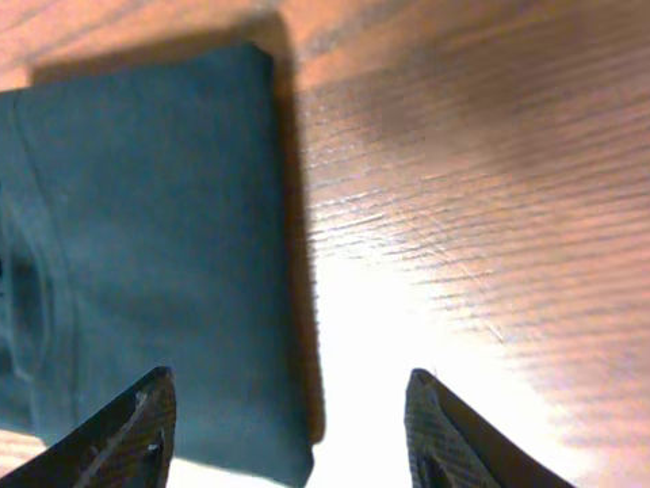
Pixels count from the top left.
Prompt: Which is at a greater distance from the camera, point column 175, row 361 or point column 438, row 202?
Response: point column 175, row 361

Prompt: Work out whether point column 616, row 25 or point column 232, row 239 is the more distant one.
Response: point column 232, row 239

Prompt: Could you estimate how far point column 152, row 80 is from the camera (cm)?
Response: roughly 16.4 centimetres

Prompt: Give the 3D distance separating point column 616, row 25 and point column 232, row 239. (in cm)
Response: roughly 14.0 centimetres

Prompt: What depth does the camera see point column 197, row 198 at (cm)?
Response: roughly 16.9 centimetres

